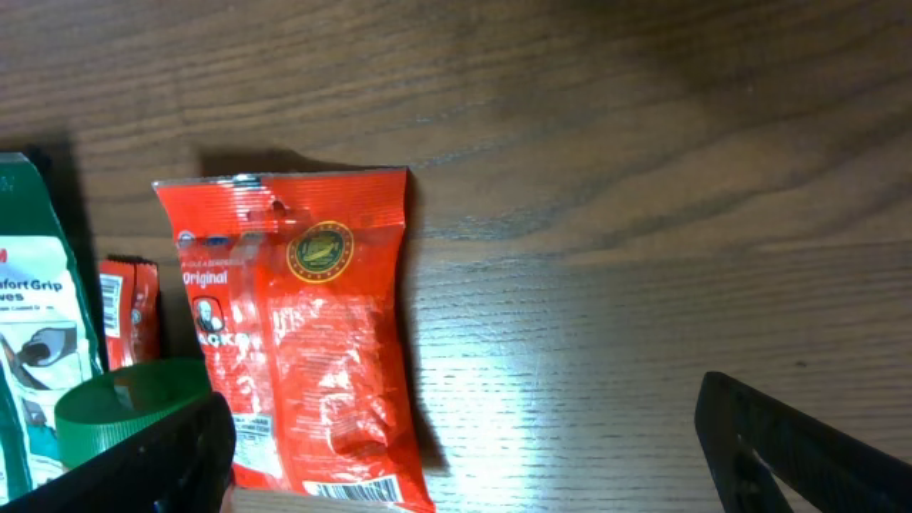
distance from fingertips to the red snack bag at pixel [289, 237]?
I estimate 13.1 centimetres.
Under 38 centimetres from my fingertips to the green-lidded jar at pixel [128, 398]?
yes
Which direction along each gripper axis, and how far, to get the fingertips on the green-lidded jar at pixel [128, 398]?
Move the gripper 14.9 centimetres left, 7.6 centimetres down and 9.1 centimetres forward.
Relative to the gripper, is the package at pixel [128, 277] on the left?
yes
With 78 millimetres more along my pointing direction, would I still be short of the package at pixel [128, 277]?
yes
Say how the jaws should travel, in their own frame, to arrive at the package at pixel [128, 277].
Measured from the fingertips in the end effector's frame, the package at pixel [128, 277] lies 17.2 centimetres left, 4.0 centimetres down and 14.2 centimetres forward.
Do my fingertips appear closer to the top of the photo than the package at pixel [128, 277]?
No.
